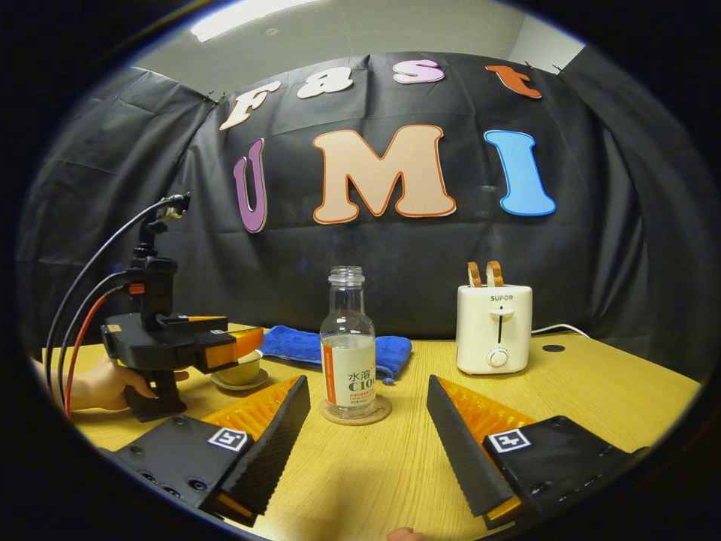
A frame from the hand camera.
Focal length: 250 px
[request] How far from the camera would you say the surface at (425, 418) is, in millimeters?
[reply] 250 mm.
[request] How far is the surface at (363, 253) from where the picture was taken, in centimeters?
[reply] 65.7 cm.
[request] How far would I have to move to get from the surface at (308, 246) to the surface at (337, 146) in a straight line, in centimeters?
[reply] 37.6 cm.
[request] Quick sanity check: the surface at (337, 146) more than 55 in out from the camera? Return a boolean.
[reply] False
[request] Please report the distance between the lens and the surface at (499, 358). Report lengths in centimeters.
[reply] 33.1 cm.
